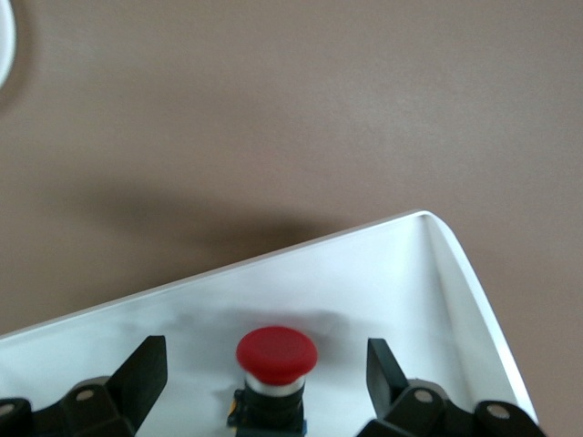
For the arm to point straight at the tray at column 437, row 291, its up/down shift in the gripper's own frame is 0.7 inches up.
Straight-line range from the fingertips to the button: 0.3 inches.
The gripper's remaining advance to be level with the tray is 1.0 inches.
To grasp the tray, the jaws have to slide right.
